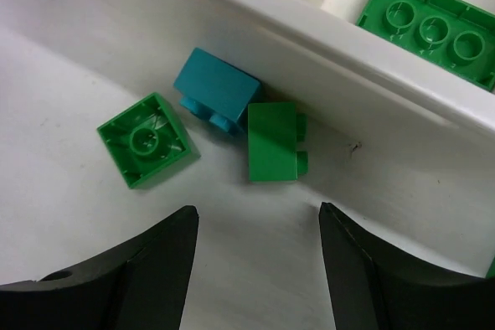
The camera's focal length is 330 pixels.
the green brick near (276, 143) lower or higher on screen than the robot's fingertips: Higher
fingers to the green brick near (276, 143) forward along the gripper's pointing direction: 11 millimeters
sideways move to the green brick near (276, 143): Right: 8 millimeters
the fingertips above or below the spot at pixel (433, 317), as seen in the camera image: Above
